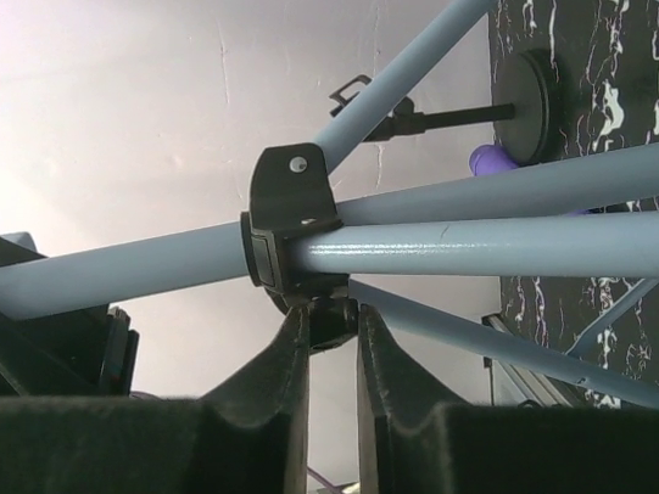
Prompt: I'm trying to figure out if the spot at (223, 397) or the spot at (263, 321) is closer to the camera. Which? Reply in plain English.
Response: Should be the spot at (223, 397).

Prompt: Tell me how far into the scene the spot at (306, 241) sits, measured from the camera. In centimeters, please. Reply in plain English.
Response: It's 14.4 centimetres away.

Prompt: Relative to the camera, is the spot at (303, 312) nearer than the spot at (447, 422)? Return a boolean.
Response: false

